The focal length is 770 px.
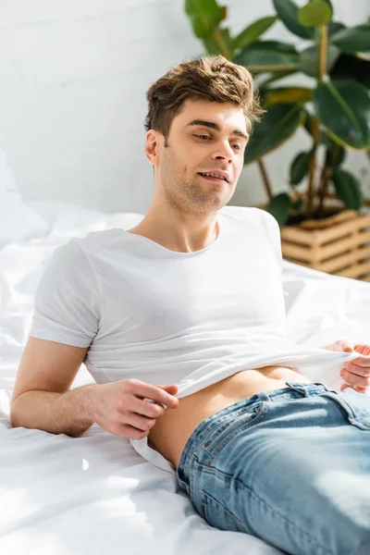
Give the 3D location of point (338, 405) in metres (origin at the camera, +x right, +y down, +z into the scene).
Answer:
(0.22, 0.18, 1.09)

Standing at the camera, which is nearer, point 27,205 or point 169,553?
point 169,553

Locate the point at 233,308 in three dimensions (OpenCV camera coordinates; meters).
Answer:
(0.08, 0.05, 1.30)

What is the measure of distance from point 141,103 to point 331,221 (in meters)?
0.82

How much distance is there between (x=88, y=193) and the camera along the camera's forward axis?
104 inches

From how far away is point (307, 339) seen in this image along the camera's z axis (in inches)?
64.4

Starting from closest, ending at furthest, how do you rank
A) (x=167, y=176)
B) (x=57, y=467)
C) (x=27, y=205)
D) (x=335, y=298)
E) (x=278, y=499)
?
1. (x=278, y=499)
2. (x=57, y=467)
3. (x=167, y=176)
4. (x=335, y=298)
5. (x=27, y=205)

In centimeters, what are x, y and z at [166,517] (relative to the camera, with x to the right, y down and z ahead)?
(-3, 32, 103)

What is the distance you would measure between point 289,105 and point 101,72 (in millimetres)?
679

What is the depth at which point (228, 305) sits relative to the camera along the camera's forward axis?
1301mm

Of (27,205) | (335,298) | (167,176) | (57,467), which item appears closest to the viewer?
(57,467)

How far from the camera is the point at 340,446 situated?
1006 mm

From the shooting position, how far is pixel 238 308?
1308 millimetres

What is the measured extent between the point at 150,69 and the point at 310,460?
6.60 feet

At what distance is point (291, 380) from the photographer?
3.97 feet

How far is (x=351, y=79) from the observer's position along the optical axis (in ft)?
8.94

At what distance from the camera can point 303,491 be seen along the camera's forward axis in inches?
36.0

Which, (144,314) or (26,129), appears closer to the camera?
(144,314)

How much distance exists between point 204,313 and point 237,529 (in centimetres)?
37

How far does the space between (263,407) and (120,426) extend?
20cm

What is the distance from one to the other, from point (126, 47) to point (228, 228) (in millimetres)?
1382

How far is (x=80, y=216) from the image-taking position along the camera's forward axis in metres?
2.26

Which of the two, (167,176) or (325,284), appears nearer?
(167,176)
